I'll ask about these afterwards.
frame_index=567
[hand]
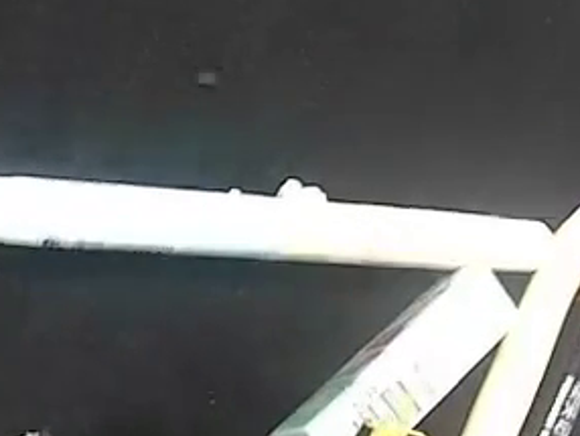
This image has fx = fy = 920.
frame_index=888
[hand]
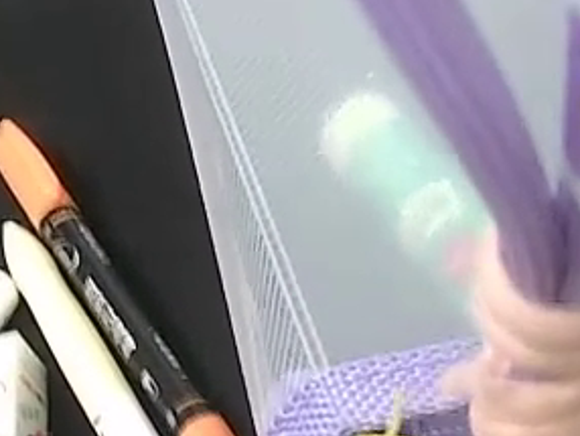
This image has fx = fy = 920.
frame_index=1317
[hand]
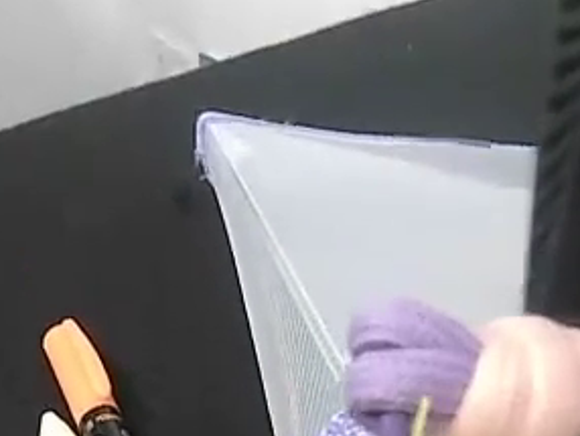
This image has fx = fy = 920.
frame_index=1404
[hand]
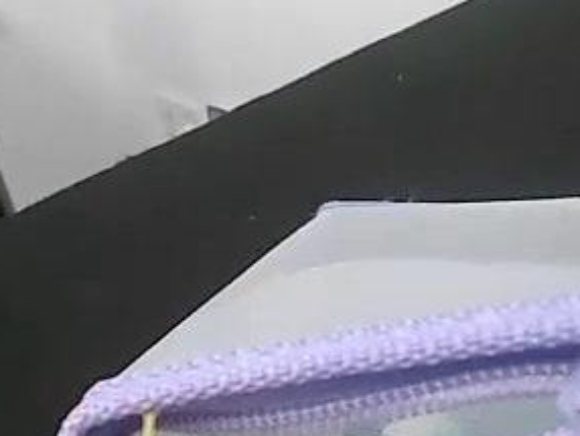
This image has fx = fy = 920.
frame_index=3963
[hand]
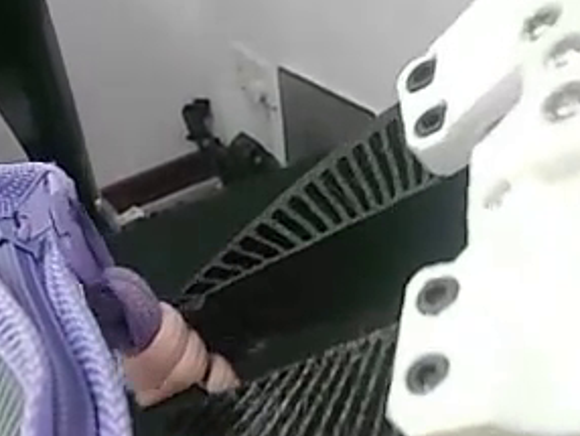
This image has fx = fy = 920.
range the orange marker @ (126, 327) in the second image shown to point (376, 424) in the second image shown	7.4 centimetres
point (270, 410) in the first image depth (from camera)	18.7 centimetres
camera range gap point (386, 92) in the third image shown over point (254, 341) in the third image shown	12.0 centimetres
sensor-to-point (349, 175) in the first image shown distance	21.0 centimetres
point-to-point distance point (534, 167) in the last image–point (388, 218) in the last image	6.5 centimetres
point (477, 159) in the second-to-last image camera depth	36.2 centimetres
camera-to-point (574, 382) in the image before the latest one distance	12.4 centimetres
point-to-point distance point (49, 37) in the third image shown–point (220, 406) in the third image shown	104.8 centimetres
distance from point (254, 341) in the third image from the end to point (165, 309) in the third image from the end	3.6 centimetres
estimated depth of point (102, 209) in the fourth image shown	40.4 centimetres
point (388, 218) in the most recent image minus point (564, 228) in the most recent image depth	7.1 centimetres
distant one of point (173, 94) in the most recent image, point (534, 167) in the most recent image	point (173, 94) in the most recent image
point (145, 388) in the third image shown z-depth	25.8 centimetres
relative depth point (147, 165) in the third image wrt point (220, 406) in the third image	12.1 centimetres
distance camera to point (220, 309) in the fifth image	19.9 centimetres
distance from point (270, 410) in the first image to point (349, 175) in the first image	5.6 centimetres
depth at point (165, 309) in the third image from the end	29.2 centimetres
